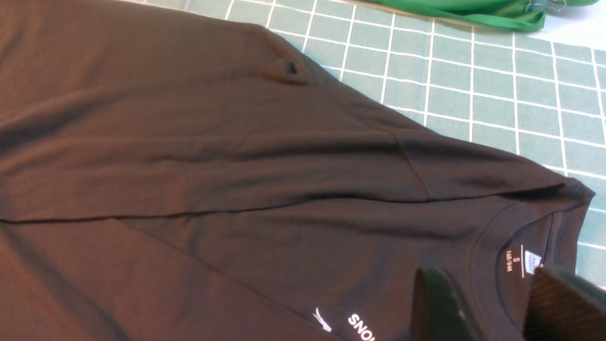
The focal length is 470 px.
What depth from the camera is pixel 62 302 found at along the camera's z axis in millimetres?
379

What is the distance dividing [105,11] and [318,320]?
0.42m

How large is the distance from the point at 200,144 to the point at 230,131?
30mm

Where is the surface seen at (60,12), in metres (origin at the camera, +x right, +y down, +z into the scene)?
(-0.273, -0.178, 0.552)

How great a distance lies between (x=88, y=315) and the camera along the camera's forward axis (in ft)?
1.23

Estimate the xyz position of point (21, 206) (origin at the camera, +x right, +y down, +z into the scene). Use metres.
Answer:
(-0.243, 0.031, 0.422)

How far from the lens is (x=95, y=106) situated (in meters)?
0.47

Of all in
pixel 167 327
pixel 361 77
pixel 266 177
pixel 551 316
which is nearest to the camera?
pixel 551 316

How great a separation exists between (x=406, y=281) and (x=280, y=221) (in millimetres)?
118

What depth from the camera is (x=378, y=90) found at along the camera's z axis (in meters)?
0.50

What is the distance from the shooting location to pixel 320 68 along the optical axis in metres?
0.50

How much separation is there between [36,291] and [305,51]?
34.4 centimetres

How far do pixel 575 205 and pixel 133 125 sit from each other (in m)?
0.41

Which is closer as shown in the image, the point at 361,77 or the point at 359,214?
the point at 359,214

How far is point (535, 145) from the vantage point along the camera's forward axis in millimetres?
463

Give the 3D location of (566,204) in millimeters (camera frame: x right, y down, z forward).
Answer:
(237, 31, 421)

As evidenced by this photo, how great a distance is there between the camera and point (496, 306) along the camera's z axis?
37.8 centimetres

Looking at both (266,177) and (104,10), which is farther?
(104,10)

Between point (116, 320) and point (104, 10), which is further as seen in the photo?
point (104, 10)

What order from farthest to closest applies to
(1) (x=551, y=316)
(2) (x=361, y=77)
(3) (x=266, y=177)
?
(2) (x=361, y=77), (3) (x=266, y=177), (1) (x=551, y=316)

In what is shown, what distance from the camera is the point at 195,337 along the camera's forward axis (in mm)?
368

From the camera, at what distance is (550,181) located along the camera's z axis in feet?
1.41

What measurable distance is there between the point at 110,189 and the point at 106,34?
0.20 m
